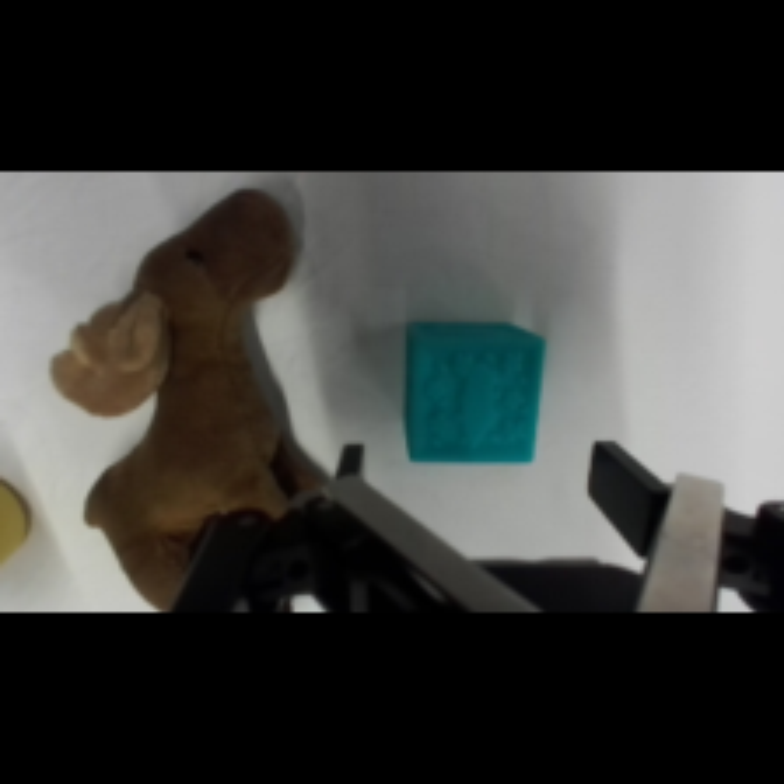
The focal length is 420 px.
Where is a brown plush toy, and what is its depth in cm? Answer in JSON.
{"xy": [215, 446], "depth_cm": 17.9}
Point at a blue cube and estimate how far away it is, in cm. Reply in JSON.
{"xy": [474, 390], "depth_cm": 16.9}
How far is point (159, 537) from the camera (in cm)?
19.3
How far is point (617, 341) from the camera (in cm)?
21.6
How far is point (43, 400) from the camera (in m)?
0.22
